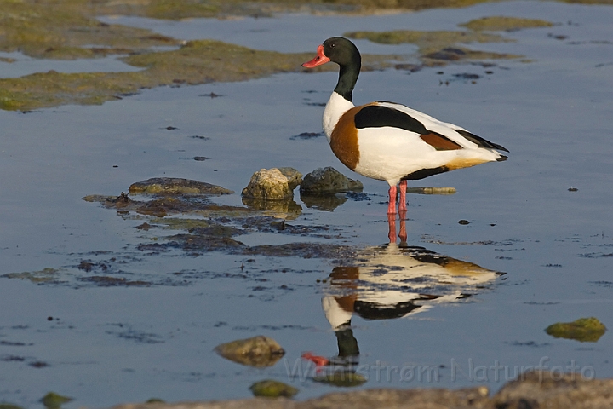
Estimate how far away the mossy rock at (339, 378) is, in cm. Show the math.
Endpoints: (311, 378), (366, 378)
True span ≈ 30.2 cm
Apparent span = 366 - 311 = 55 px
Focal length ≈ 1910 px
Distance from the camera = focal length * true span / apparent span = 1910 * 30.2 / 55 = 1048.8 cm
